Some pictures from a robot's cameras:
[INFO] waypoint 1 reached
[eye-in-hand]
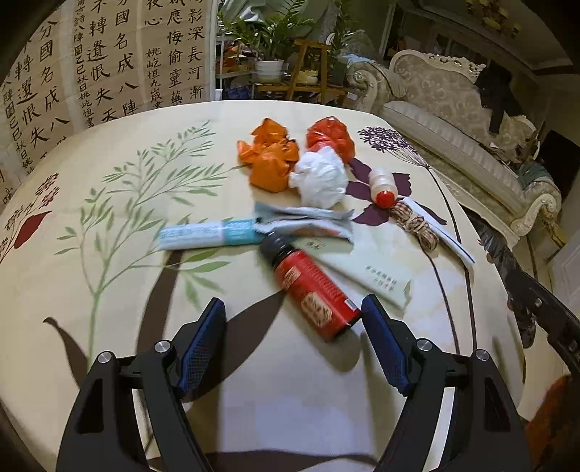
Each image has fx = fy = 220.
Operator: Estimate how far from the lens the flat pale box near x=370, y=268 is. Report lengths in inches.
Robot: 5.5
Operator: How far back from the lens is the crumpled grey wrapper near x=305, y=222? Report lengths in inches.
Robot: 5.8
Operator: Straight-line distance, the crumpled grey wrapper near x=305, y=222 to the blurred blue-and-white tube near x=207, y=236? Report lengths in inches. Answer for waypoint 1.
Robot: 2.6
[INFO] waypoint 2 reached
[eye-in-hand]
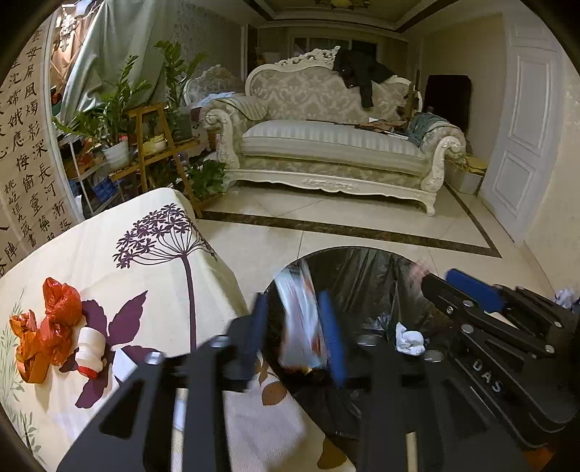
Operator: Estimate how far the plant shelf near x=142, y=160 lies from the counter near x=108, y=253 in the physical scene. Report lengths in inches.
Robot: 37.8
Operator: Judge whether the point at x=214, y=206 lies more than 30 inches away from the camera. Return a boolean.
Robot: true
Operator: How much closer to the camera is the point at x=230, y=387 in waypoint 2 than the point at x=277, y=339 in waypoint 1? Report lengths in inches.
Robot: 2.0
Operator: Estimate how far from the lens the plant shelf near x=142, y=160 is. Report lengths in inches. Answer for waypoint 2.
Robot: 34.6
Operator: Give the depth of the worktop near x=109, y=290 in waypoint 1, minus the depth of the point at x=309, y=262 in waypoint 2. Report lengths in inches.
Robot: -8.1
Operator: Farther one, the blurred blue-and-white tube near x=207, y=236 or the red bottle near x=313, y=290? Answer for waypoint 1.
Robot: blurred blue-and-white tube
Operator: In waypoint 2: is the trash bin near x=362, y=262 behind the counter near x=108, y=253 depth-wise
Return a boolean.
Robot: true
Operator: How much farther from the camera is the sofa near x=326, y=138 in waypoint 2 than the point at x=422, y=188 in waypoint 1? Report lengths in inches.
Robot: 41.2
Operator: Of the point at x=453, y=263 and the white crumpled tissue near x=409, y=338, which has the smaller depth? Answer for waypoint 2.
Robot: white crumpled tissue near x=409, y=338
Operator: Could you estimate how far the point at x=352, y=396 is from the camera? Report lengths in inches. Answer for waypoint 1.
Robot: 3.8
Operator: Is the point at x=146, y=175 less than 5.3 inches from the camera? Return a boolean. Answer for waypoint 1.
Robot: false
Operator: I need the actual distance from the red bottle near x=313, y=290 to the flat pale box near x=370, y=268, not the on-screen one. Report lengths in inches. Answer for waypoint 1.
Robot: 1.9
